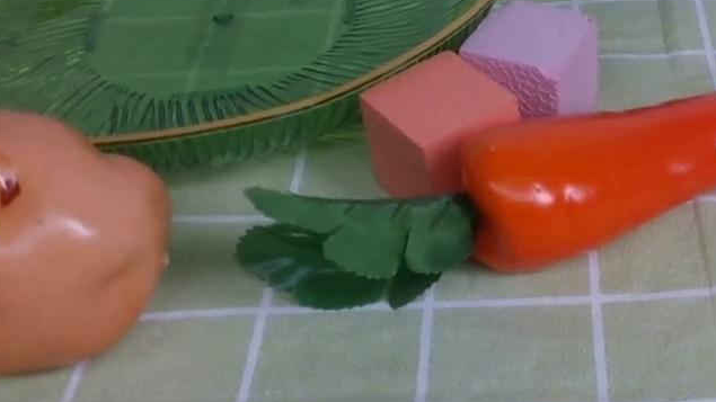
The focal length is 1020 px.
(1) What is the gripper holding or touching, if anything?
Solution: No gripper is visible in the photo, so nothing can be seen being held or touched.
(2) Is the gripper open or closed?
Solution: It can't be told, because the gripper isn't in view.
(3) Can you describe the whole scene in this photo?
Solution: A shiny toy carrot with green leaves lies on a pale green cloth with a white grid pattern, next to two pinkish blocks. A clear green plate with a gold rim is at the top left. A rounded, glossy, tan-orange object is partly in view at the left edge.
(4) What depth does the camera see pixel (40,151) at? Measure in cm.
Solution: It's roughly 27.3 cm from the lens.
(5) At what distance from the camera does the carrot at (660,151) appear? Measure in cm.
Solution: Its depth is about 28.4 cm.
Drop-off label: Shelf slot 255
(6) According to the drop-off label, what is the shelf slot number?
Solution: The shelf slot number is 255.
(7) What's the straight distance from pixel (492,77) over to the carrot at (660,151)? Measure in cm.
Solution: They're about 6.3 cm apart.
